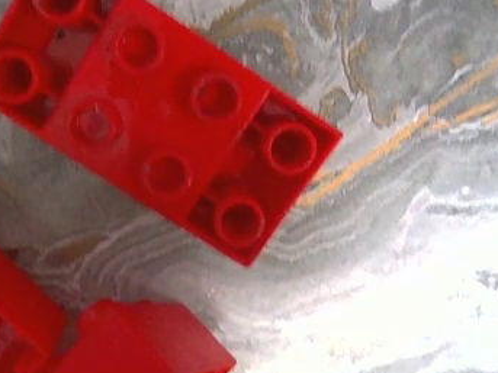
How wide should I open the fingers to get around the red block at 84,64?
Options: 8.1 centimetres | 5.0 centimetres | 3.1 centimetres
3.1 centimetres
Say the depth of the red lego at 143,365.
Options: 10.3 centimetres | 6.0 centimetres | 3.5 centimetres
10.3 centimetres
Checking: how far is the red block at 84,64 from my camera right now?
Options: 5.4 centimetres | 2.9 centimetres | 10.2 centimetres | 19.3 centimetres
10.2 centimetres
